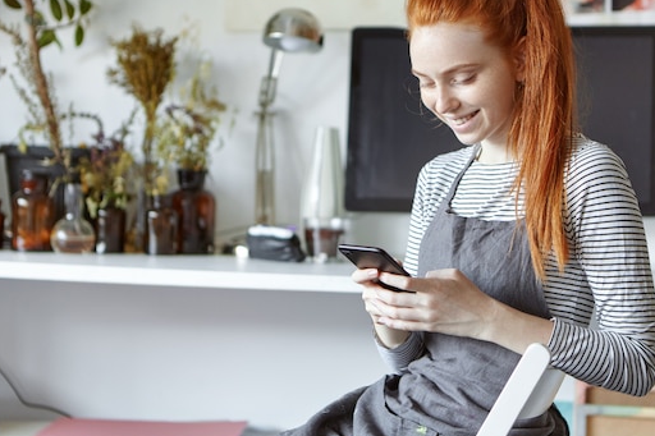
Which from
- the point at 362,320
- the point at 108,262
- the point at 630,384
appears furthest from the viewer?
the point at 362,320

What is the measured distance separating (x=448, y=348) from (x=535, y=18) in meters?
0.39

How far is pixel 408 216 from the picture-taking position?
2229 millimetres

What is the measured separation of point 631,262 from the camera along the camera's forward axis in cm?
108

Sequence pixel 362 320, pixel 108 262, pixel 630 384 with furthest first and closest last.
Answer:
pixel 362 320 > pixel 108 262 > pixel 630 384

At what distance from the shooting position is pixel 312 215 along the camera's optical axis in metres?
2.11

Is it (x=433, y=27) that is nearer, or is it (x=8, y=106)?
(x=433, y=27)

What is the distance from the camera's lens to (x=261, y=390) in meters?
2.34

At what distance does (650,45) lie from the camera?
2.02 meters

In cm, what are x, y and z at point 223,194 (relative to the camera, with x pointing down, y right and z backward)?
(-5, -24, -235)

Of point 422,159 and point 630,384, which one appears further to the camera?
point 422,159

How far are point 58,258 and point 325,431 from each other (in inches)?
35.8

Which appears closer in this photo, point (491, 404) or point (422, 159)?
point (491, 404)

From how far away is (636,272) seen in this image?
42.6 inches

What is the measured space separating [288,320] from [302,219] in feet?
0.93

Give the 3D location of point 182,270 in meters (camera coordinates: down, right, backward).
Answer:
(0.09, -0.26, -1.81)

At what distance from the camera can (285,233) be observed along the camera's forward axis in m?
2.01

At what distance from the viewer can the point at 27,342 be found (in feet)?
8.05

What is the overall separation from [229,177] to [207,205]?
0.15 m

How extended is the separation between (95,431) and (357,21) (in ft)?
3.44

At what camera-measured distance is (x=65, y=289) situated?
244cm

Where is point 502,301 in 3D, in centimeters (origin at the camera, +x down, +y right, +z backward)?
(9, 20, -116)

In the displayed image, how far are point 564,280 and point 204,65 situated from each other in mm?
1325
